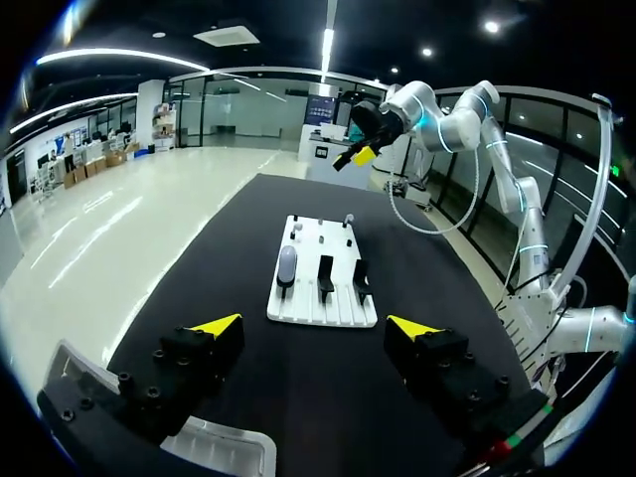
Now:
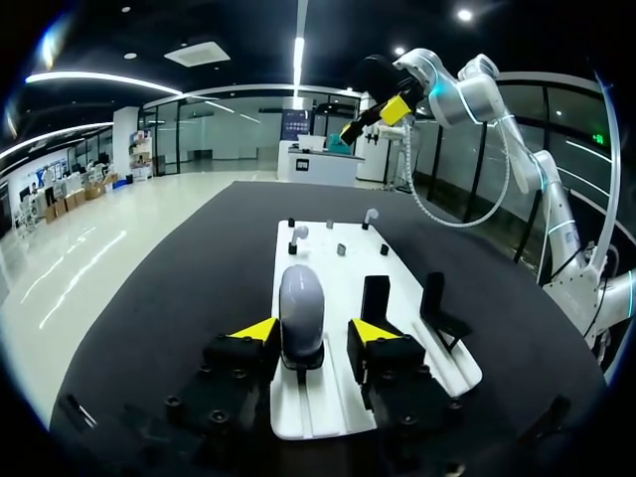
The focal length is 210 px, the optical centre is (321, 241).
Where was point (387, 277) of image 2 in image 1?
[331, 257]
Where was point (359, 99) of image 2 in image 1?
[385, 91]
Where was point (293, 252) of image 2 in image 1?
[293, 238]
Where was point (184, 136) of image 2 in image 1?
[208, 111]
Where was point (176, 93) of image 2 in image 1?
[203, 70]
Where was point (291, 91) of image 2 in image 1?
[319, 77]
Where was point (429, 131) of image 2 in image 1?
hidden
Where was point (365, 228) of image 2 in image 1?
[344, 226]
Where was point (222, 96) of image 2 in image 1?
[249, 76]
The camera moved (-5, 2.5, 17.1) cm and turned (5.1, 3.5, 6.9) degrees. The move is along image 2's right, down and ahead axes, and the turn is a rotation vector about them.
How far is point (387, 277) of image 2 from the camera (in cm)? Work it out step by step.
Same point in image 1: (331, 257)
Lens distortion: small
With the camera's turn undone = (331, 257) rotated by (-5.1, -3.5, -6.9) degrees = (321, 275)
Shift in x = 321 − 387 = -66 px
Pixels from centre = 321 − 321 = 0 px
Depth = (focal length × move right − pixels from centre × move ahead) ÷ shift = (210 × (-5) − 0 × 17.1) ÷ (-66) = (-1050 − 0) ÷ (-66) = -1050 ÷ (-66) = 15.9 cm
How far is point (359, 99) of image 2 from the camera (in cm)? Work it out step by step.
Same point in image 1: (385, 91)
Lens distortion: too large to triangulate
Depth by eye ≈ 398.0 cm
